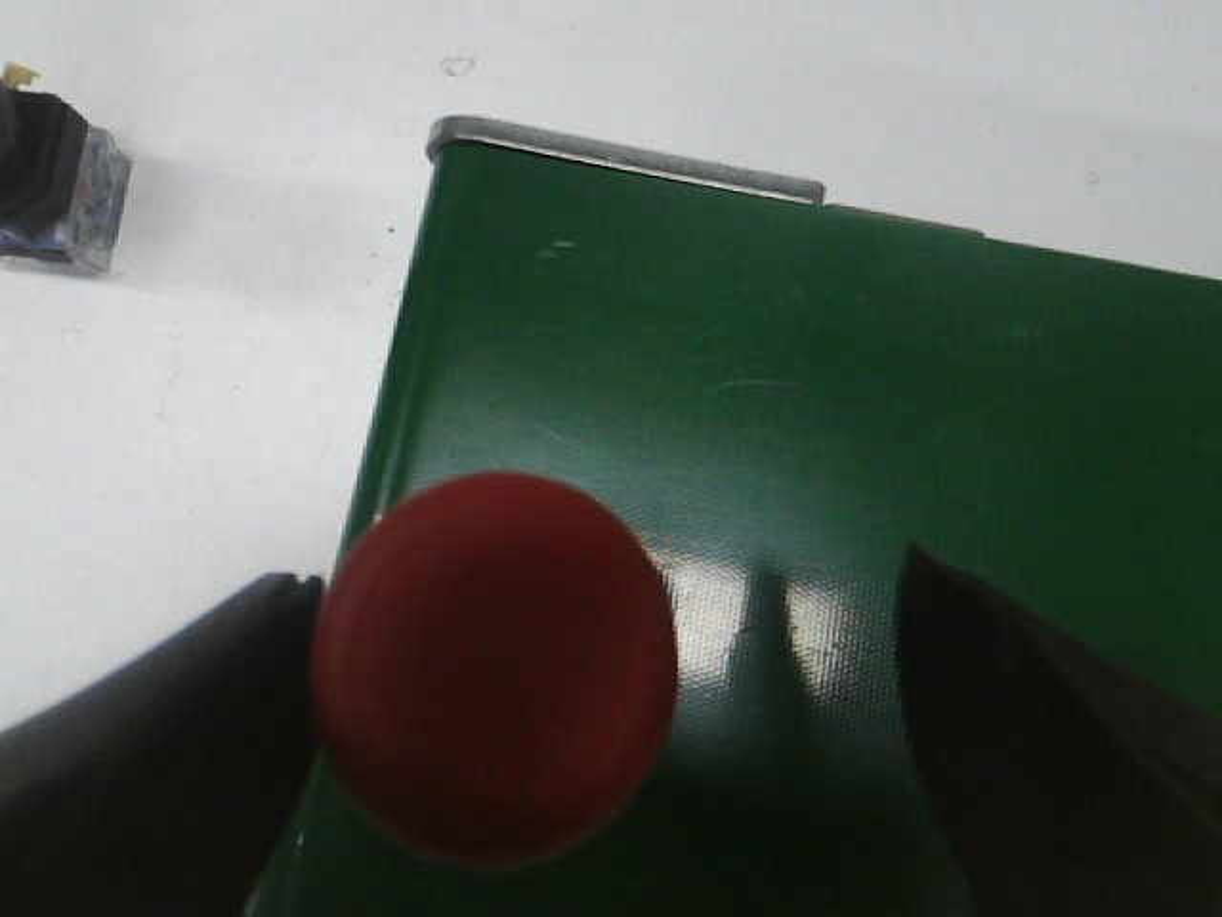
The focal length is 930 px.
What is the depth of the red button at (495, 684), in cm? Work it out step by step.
Actual span ≈ 3.8 cm
Opposite edges: (495, 472), (495, 864)
Span in pixels = 864 − 472 = 392 px
Distance = focal length × actual span / span in pixels = 930 × 3.8 / 392 = 9.0 cm
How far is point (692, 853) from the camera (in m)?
0.164
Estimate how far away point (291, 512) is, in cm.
24.0
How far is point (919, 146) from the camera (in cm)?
26.5
